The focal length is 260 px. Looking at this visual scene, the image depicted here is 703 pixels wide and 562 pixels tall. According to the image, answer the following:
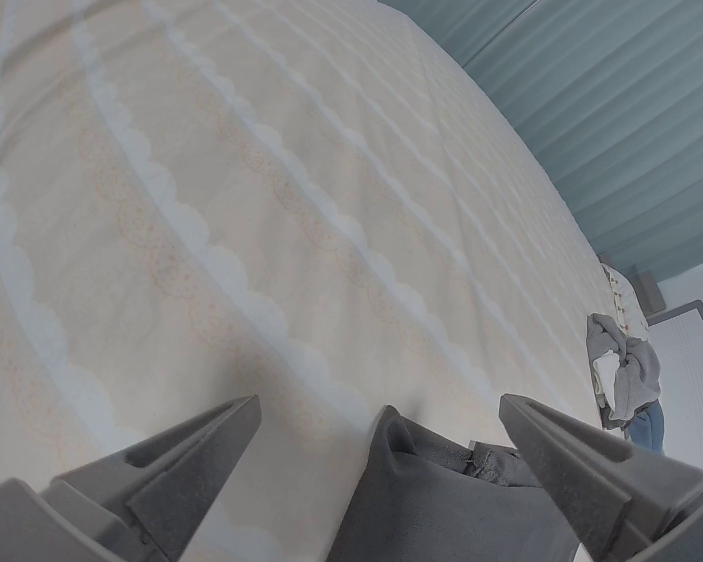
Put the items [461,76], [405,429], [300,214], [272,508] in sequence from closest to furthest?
[272,508] < [405,429] < [300,214] < [461,76]

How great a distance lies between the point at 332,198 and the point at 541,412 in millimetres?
157

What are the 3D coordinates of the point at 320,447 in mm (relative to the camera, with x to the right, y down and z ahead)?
(-15, 75, 107)

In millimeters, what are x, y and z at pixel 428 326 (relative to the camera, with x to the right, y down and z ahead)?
(51, 31, 168)

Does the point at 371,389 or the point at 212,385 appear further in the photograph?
the point at 371,389

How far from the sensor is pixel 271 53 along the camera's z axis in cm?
19.2

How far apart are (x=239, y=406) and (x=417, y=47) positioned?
0.818m

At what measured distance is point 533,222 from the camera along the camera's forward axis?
0.412 meters

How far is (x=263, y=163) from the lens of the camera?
0.147 m

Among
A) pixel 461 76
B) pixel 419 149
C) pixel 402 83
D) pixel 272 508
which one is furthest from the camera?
pixel 461 76

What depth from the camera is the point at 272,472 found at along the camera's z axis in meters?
0.093

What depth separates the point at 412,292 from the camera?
0.172 meters

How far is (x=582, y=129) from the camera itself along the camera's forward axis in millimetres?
871

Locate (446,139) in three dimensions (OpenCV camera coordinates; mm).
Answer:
(128, -196, 317)

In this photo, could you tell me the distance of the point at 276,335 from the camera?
0.117 meters

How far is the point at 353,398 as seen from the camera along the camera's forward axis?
0.124 m

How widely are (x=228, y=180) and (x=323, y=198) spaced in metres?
0.058

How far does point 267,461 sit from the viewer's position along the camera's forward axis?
94 millimetres

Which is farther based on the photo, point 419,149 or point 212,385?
point 419,149

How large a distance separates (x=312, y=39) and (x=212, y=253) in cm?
30.4

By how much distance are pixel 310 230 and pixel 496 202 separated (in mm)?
301

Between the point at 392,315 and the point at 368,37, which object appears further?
the point at 368,37

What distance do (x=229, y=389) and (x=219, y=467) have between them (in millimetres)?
36
